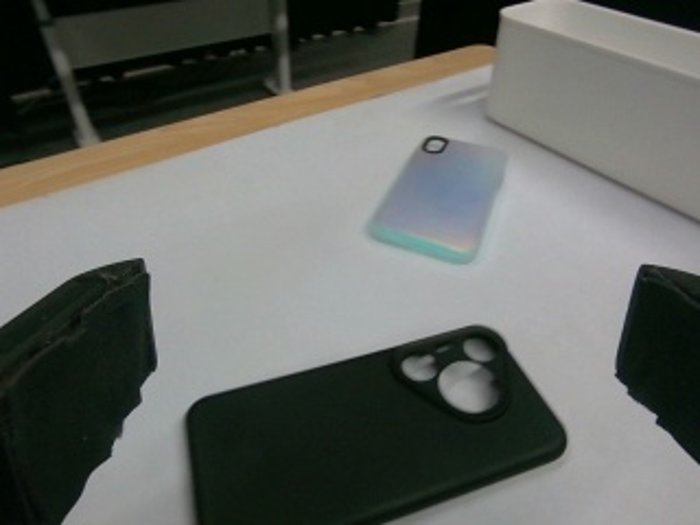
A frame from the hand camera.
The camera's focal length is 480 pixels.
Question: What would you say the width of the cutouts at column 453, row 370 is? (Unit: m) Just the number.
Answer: 0.026

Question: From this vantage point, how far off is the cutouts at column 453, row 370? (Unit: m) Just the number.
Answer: 0.235

